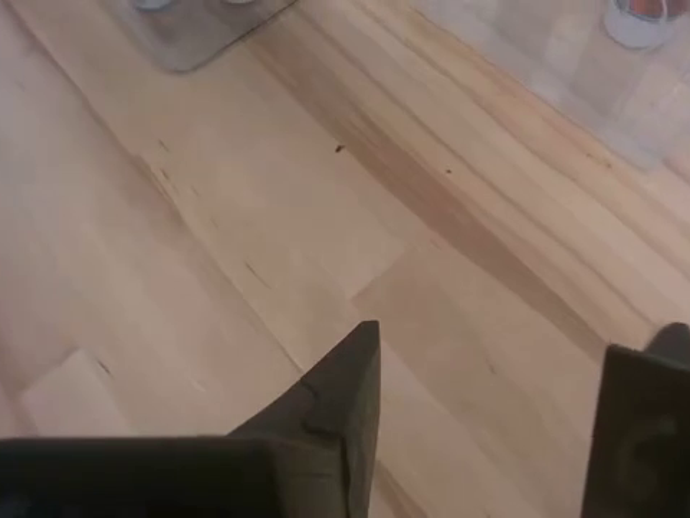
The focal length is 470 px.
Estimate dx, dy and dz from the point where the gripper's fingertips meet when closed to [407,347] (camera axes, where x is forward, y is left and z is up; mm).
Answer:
(159, -18, -32)

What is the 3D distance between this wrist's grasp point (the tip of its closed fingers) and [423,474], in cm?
16.7

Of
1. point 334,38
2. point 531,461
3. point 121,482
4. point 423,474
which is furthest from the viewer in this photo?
point 334,38

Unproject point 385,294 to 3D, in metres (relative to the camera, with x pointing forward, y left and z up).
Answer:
(0.279, -0.025, -0.021)

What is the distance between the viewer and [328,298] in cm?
28.2

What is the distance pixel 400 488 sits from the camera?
0.243 metres

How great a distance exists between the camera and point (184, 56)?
35.7 centimetres

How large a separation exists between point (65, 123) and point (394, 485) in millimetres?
330

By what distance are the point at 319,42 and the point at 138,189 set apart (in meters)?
0.168

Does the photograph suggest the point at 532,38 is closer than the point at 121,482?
No

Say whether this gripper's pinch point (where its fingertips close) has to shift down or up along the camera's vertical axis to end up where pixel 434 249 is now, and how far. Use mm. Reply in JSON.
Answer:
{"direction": "up", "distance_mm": 25}

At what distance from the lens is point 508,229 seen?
0.934 feet

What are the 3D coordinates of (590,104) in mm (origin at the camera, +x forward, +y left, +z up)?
(308, -169, 106)

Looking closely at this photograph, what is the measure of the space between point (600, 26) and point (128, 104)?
34.7 centimetres

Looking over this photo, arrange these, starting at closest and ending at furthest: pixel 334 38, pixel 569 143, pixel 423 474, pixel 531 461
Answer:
1. pixel 531 461
2. pixel 423 474
3. pixel 569 143
4. pixel 334 38

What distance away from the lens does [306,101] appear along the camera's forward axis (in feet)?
1.090

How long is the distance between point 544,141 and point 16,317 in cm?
35.4

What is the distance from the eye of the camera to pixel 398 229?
0.959ft

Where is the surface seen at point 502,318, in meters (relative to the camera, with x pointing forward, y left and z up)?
(0.267, -0.092, -0.035)

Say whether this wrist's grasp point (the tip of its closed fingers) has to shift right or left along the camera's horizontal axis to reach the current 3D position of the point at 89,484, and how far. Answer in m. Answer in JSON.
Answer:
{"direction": "left", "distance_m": 0.038}

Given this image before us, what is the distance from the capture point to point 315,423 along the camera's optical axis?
61 mm

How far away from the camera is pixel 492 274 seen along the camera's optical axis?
276mm

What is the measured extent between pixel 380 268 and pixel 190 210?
0.131 metres

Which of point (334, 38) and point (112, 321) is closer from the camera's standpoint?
point (112, 321)

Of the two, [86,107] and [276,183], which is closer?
[276,183]

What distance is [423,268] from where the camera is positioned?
282mm

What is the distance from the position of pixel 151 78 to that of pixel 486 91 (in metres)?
0.244
